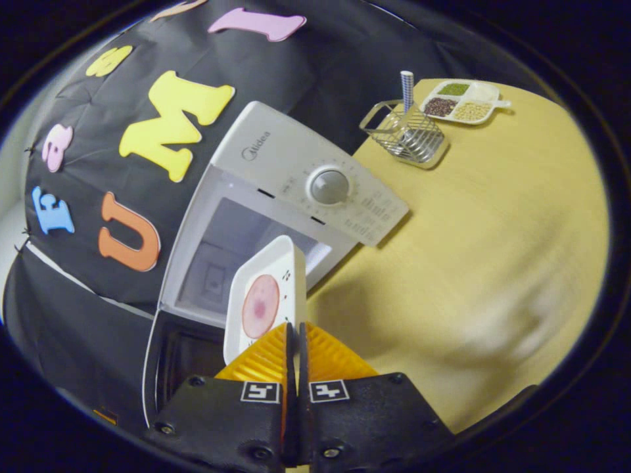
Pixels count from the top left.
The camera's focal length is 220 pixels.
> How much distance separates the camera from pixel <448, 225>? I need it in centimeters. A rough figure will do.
around 22 cm
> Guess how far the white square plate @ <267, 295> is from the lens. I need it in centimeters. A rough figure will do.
around 22 cm
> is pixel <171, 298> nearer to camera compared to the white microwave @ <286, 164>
no
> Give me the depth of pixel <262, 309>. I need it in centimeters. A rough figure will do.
around 21 cm
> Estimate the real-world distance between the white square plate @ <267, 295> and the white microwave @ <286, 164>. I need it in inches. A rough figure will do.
around 6 in
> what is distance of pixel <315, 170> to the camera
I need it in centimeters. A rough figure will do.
around 20 cm
